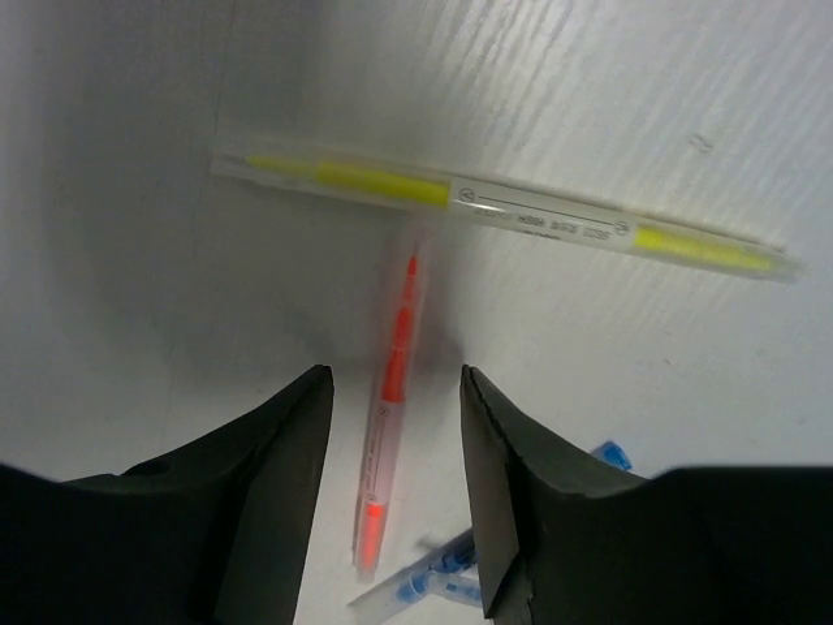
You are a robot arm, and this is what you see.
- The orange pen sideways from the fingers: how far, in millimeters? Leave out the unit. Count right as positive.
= -3
